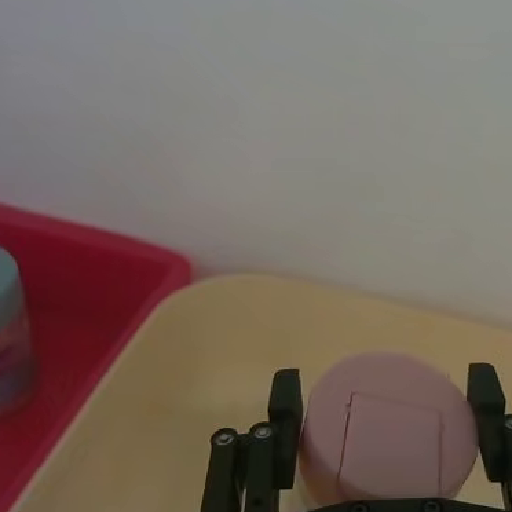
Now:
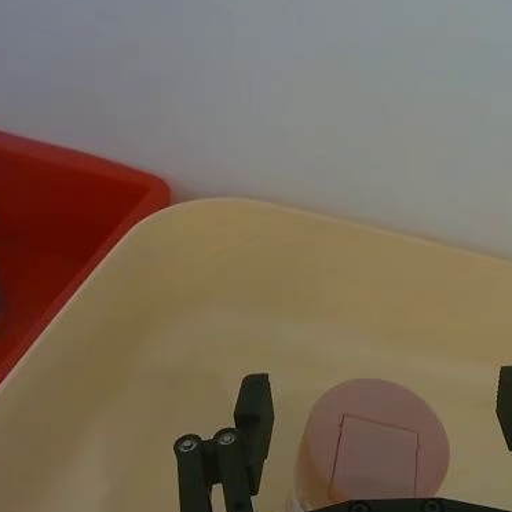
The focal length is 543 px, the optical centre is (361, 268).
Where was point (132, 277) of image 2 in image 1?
[157, 351]
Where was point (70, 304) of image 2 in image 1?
[103, 383]
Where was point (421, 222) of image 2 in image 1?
[423, 293]
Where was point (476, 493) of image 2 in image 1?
out of view
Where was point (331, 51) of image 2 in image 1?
[337, 146]
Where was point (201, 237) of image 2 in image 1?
[219, 310]
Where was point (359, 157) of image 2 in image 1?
[365, 236]
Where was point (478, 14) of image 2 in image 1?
[468, 117]
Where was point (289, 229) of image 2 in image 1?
[301, 302]
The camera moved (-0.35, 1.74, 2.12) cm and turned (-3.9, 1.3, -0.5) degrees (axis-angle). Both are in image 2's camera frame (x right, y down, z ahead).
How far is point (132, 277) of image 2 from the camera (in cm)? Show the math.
Match in image 1: (157, 351)
Lens distortion: small
Without the rotation = (157, 351) rotated by (3.9, -1.3, 0.5) degrees = (144, 312)
Disparity in y = 312 - 277 = 35 px
Pixels from centre = 312 - 268 = 44 px
Depth = (focal length * move down - pixels from centre * move ahead) / disparity = (543 * 1.74 - 44 * 2.12) / 35 = (944.82 - 93.28) / 35 = 851.54 / 35 = 24.3 cm
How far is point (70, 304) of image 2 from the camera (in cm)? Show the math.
Match in image 1: (103, 383)
Lens distortion: small
Without the rotation = (103, 383) rotated by (3.9, -1.3, 0.5) degrees = (90, 344)
Disparity in y = 344 - 304 = 40 px
Pixels from centre = 344 - 268 = 76 px
Depth = (focal length * move down - pixels from centre * move ahead) / disparity = (543 * 1.74 - 76 * 2.12) / 40 = (944.82 - 161.12) / 40 = 783.7 / 40 = 19.6 cm
